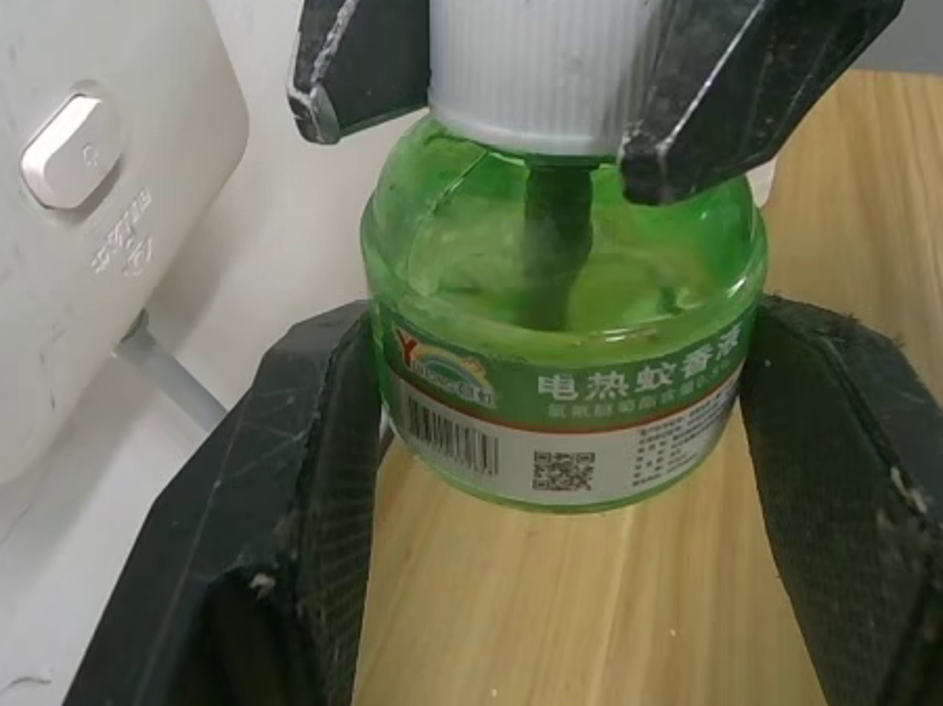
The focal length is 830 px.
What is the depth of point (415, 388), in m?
0.082
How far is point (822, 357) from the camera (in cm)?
7.4
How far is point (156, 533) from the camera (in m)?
0.062
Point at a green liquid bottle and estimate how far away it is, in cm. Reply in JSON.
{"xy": [564, 325], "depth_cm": 7.3}
